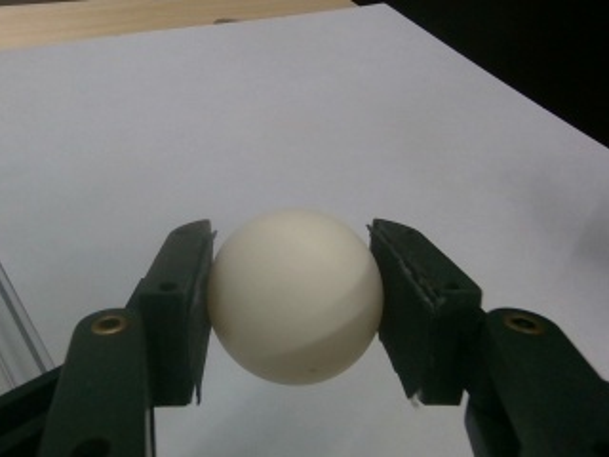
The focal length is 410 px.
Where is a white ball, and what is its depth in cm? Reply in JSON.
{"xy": [295, 294], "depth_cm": 6.9}
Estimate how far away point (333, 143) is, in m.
0.330
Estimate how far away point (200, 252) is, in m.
0.088
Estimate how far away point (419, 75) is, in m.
0.452
